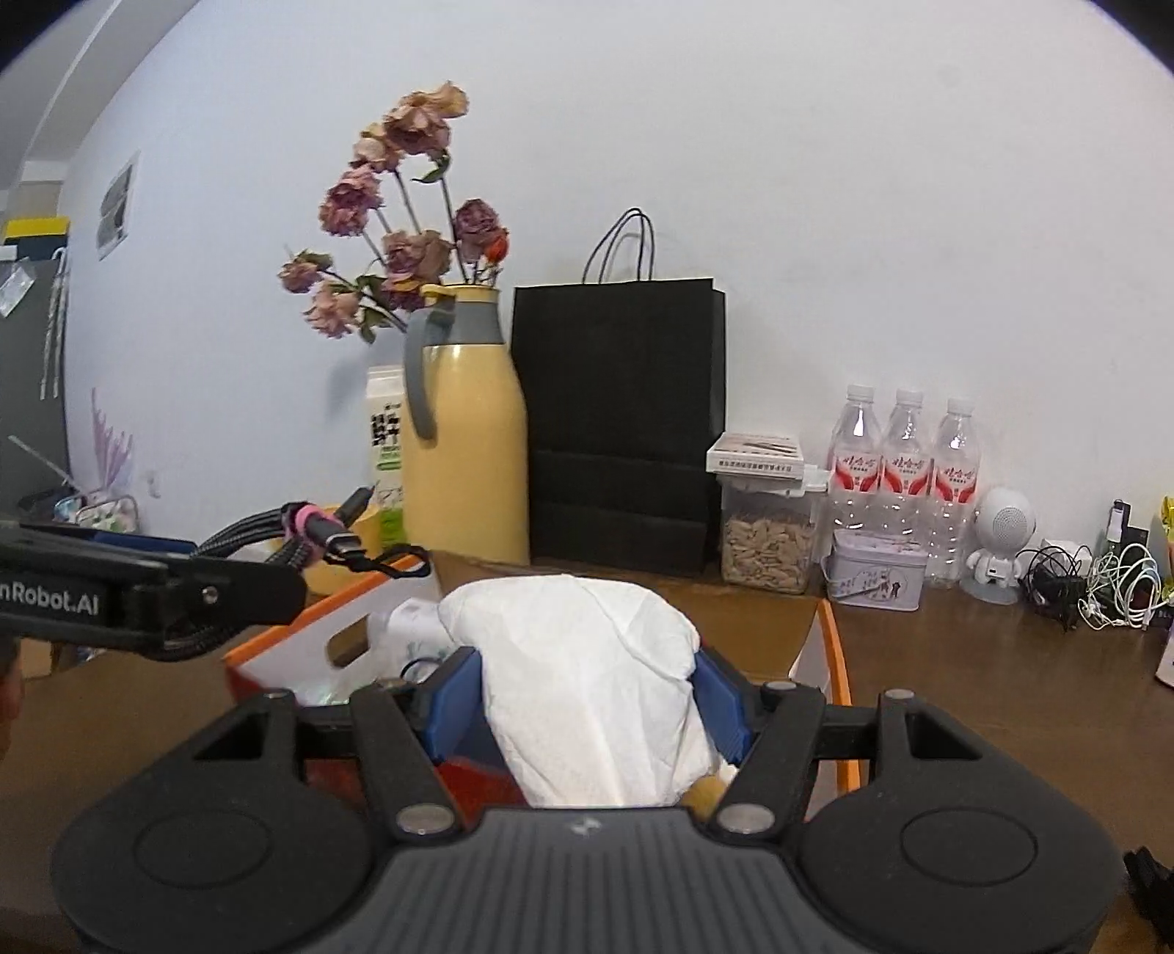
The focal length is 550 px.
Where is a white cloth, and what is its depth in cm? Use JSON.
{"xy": [593, 717], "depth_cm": 11.4}
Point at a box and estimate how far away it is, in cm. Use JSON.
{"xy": [878, 571], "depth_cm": 50.3}
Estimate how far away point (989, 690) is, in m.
0.346
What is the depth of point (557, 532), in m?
0.653
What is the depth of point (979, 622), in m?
0.463
